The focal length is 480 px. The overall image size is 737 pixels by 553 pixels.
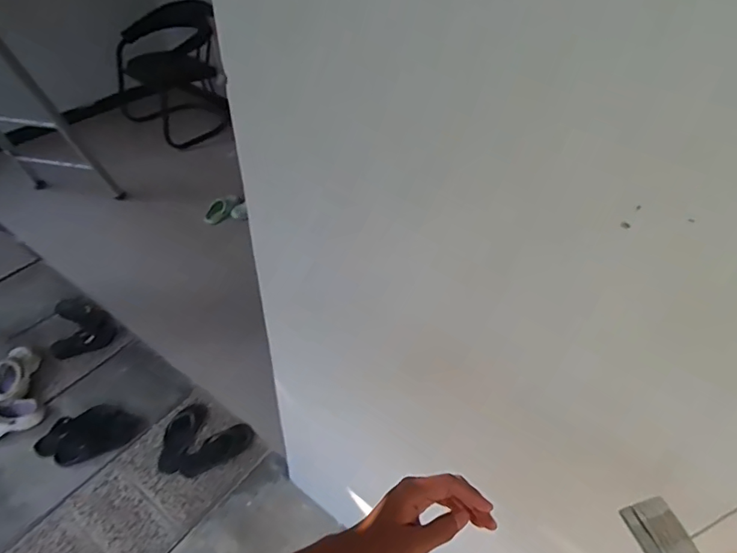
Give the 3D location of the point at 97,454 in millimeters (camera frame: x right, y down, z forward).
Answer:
(-982, 645, 1746)

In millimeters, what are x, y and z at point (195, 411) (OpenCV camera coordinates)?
(-666, 518, 1852)

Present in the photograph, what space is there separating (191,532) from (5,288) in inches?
54.72

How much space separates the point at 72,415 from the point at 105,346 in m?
0.298

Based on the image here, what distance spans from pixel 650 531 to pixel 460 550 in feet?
4.154

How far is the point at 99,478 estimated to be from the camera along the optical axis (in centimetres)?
168.1

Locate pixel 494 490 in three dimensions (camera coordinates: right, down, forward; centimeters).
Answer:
(38.7, 65.7, 148.3)

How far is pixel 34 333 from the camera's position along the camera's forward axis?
83.31 inches

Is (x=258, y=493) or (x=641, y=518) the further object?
(x=258, y=493)

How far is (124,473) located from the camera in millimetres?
1703

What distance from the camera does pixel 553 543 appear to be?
4.750ft

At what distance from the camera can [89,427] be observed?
1753mm

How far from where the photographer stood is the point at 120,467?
5.635 ft

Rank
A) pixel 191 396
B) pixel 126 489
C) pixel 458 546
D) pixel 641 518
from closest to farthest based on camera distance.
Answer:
1. pixel 641 518
2. pixel 458 546
3. pixel 126 489
4. pixel 191 396

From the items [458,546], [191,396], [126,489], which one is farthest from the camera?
[191,396]

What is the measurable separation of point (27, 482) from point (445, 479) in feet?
5.975

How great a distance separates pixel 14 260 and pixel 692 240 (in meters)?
2.693

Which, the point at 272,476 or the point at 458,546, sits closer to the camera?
the point at 458,546

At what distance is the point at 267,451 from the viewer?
1.771 meters

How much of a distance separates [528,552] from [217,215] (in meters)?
2.189

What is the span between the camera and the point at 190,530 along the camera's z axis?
1.601 m

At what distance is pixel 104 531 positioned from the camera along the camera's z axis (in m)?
1.562

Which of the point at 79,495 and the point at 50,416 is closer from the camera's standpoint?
the point at 79,495
